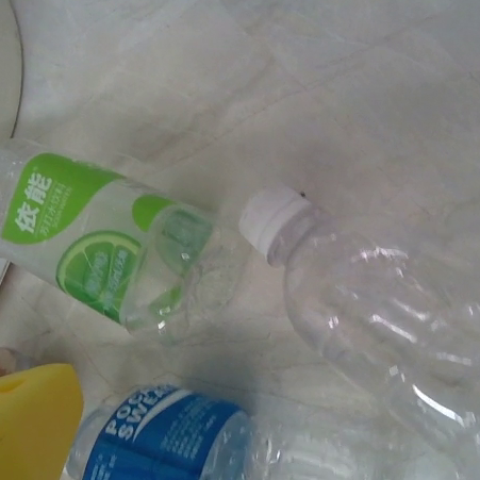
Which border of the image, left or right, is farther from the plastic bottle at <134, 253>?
right
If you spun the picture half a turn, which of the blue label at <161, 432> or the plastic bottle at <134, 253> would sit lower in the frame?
the plastic bottle
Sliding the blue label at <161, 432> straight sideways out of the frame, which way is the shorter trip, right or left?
left
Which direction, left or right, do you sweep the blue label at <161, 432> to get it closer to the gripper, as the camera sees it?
right
